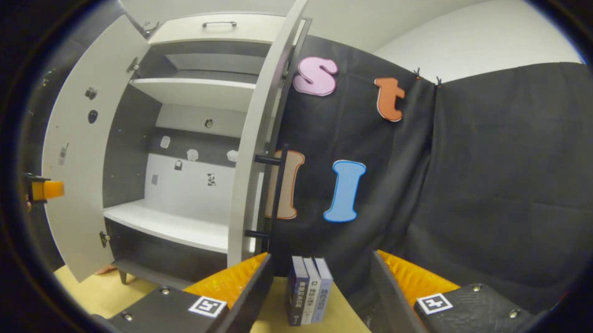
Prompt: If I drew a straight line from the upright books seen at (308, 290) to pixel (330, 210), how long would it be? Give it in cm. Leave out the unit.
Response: 42.8

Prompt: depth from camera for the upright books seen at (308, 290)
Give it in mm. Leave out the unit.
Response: 477

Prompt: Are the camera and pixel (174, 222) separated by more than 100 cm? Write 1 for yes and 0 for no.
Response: 0

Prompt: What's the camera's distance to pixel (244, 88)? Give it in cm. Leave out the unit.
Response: 44.7

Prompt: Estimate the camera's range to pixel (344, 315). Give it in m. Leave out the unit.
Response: 0.583

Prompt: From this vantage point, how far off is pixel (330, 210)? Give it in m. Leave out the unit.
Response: 0.839

